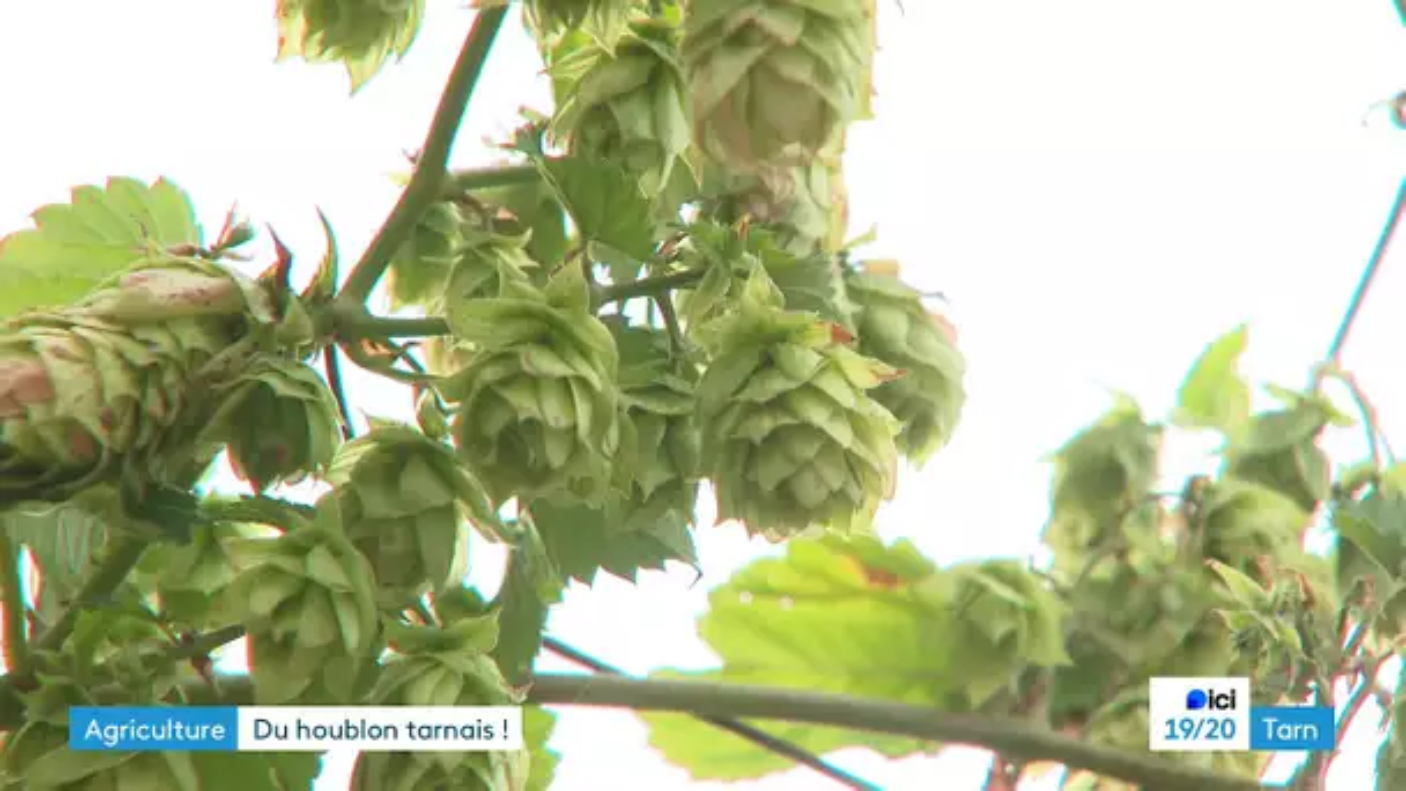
- gripper aperture needed for the hop cone at column 794, row 422?
A: 4 centimeters
B: 3 centimeters
C: 6 centimeters
D: 9 centimeters
- B
- Out of the hop cone at column 794, row 422 and the green leaf at column 822, row 648, which one is the farther away?
A: the green leaf
B: the hop cone
- A
- how far is the green leaf at column 822, row 648 from the hop cone at column 794, row 422 in real life
A: 11 centimeters
B: 27 centimeters
C: 17 centimeters
- C
